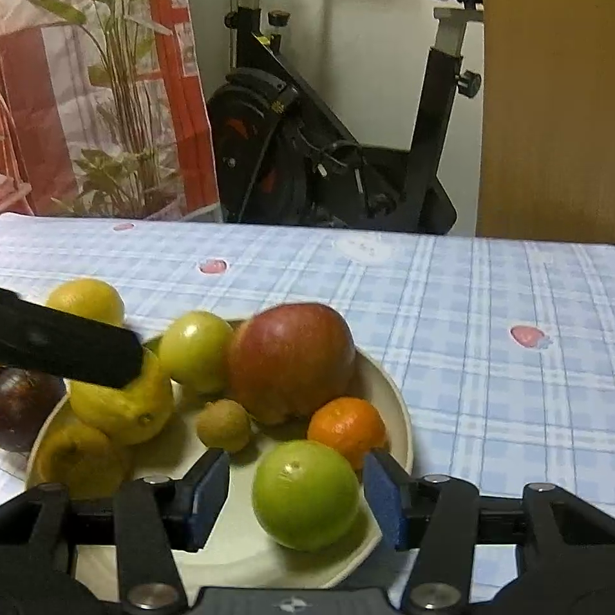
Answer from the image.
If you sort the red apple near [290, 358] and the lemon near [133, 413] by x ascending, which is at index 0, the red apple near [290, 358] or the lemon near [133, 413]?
the lemon
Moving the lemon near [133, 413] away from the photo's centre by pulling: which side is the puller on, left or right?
left
